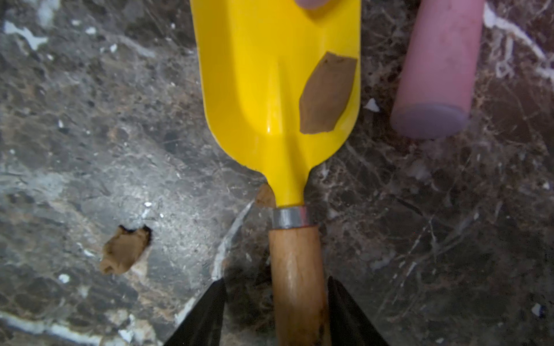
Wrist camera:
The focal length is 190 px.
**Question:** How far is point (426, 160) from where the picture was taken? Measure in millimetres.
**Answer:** 106 mm.

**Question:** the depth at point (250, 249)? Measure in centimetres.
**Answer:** 10.1 cm.

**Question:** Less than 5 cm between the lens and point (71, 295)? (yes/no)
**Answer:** No.

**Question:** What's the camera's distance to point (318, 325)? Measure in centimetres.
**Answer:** 7.6 cm.

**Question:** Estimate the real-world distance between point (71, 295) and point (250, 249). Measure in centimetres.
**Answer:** 9.0 cm.

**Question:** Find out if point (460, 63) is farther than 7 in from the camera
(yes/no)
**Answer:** No.

